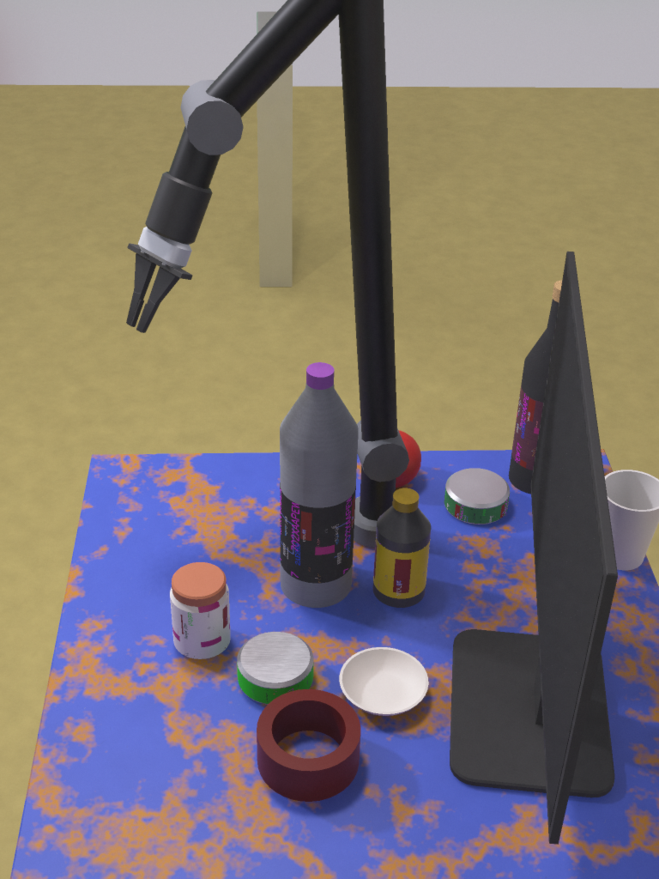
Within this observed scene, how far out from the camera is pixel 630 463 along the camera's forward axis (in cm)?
324.2

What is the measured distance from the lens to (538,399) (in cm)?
152.1

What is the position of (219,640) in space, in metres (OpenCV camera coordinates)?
(-0.125, 0.228, 1.335)

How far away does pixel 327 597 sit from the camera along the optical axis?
1.413 meters

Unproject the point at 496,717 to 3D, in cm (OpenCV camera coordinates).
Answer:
(18.0, 30.0, 127.5)

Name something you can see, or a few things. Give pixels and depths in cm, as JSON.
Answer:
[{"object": "monitor", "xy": [565, 612], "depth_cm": 103.0}, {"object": "bottle", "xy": [402, 552], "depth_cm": 137.1}]

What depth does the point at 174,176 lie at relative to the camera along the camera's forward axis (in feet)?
4.044

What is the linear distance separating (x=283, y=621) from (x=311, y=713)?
0.170 metres

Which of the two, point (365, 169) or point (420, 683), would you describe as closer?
point (365, 169)

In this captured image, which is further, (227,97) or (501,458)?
(501,458)

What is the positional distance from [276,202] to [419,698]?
2764 mm

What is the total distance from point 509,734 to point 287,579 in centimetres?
32.5

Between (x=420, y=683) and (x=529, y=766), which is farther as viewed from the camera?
(x=420, y=683)

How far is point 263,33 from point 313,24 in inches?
2.10

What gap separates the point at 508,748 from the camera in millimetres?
1241

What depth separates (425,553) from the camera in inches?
54.65

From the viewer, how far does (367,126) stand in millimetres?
1188

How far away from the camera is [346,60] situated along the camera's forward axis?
1156mm
